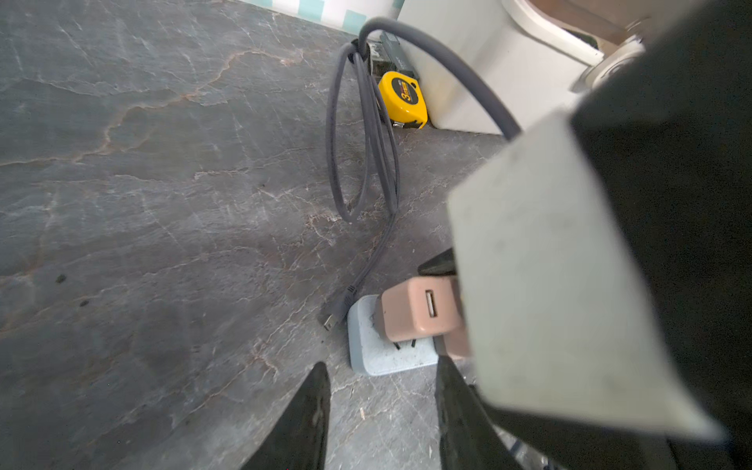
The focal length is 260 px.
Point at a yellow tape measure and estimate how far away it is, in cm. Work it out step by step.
Position in the image: (400, 93)
Edge pixels: (393, 71), (413, 127)
Size in the image = √((413 - 393)² + (127 - 71)²) = 59 px
Actual size ≈ 6.2 cm
Distance from the camera = focal length × actual size / size in the image = 260 × 6.2 / 59 = 27.3 cm
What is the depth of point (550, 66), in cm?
26.3
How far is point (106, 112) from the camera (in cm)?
16.9
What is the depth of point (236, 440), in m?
0.135
